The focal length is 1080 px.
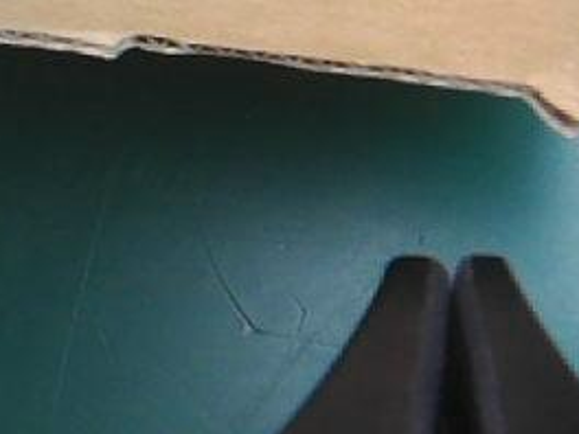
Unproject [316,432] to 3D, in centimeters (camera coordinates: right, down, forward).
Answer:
(0.2, 1.6, 8.6)

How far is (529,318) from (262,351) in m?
0.110

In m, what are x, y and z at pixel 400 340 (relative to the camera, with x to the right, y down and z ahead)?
(0.010, 0.011, 0.099)

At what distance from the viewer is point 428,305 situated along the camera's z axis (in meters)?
0.106

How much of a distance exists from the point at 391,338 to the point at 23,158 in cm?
13.9

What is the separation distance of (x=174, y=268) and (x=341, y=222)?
3.2 cm

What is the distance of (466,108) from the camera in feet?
0.680

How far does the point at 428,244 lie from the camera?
205 mm

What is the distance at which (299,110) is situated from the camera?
0.213m

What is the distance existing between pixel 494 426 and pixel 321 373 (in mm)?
120

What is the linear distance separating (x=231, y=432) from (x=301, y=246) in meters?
0.035

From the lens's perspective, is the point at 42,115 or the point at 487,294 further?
the point at 42,115

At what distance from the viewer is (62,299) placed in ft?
0.709

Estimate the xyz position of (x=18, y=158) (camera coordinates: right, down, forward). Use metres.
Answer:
(-0.052, -0.012, 0.222)

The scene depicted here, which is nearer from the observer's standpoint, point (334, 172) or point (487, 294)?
point (487, 294)

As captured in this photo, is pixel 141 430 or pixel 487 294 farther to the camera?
pixel 141 430

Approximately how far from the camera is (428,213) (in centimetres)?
20.6

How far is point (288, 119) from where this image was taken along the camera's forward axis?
21.3 centimetres

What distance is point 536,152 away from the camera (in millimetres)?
204

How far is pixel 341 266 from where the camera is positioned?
0.207 metres
